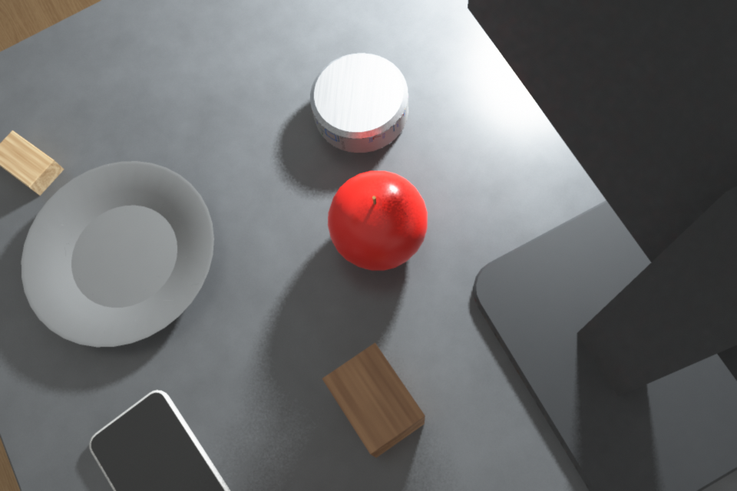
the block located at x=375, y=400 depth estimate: 46.2 cm
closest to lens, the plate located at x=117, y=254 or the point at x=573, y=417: the point at x=573, y=417
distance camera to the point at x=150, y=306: 55.8 cm
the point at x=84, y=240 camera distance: 58.7 cm
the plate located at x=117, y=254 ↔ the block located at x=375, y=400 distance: 26.8 cm
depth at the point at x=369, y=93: 58.0 cm
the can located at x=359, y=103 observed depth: 57.8 cm
